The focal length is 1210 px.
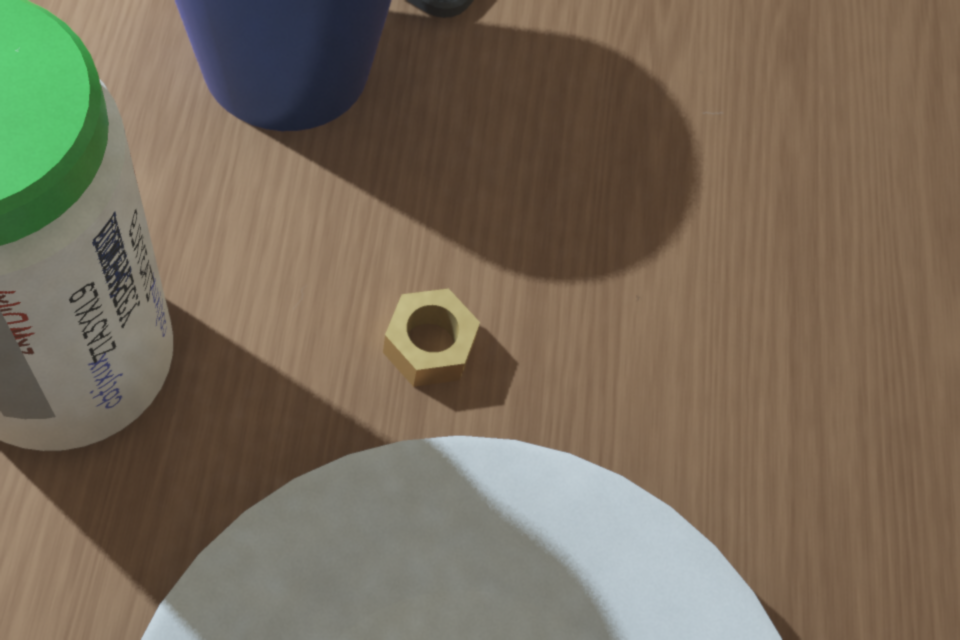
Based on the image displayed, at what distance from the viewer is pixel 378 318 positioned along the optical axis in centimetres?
38.3

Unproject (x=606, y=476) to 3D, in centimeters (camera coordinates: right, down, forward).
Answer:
(3.6, 4.5, 34.7)

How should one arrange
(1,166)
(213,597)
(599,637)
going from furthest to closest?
(599,637) > (213,597) > (1,166)

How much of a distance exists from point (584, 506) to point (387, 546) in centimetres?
5.7

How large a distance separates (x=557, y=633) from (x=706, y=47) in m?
0.226

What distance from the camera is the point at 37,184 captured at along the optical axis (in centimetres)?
24.2

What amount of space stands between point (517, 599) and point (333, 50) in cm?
17.3

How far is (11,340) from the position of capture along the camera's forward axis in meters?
0.280

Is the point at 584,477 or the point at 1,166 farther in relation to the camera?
the point at 584,477

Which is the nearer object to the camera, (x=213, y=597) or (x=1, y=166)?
(x=1, y=166)

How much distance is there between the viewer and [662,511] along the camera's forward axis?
1.129 ft

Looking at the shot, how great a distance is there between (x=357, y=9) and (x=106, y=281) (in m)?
0.119

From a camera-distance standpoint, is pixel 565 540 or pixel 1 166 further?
pixel 565 540

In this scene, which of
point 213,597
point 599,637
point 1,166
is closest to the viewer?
point 1,166

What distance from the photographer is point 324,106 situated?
0.400 m

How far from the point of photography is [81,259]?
0.267 meters

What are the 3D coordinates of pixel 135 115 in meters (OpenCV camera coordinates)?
(-0.116, -0.069, 0.405)

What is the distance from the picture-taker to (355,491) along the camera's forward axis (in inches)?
13.34

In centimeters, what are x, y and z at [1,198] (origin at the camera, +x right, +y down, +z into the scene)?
(-9.5, -2.4, 23.9)

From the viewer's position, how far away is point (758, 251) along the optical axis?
412 millimetres

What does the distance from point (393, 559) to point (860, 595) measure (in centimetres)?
14.2

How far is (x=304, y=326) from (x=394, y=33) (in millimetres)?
121

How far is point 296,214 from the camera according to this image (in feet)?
1.299
